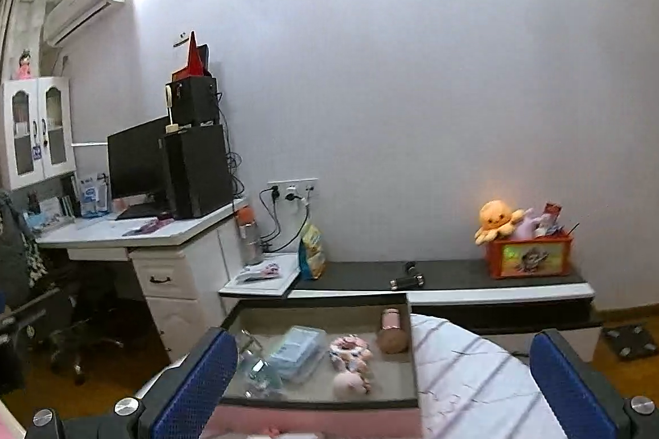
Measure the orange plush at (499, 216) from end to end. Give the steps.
Actual size ~ 16.3 cm
Edge pixels: (489, 241), (506, 203)
Size in the image = sqrt((506 - 489)**2 + (241 - 203)**2) = 42 px
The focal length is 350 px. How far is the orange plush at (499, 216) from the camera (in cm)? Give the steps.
Depth = focal length * actual size / size in the image = 350 * 16.3 / 42 = 135.8 cm
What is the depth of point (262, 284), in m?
1.347
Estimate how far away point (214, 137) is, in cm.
136.4
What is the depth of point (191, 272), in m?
1.163
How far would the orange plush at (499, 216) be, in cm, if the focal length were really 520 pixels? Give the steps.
Depth = focal length * actual size / size in the image = 520 * 16.3 / 42 = 201.8 cm
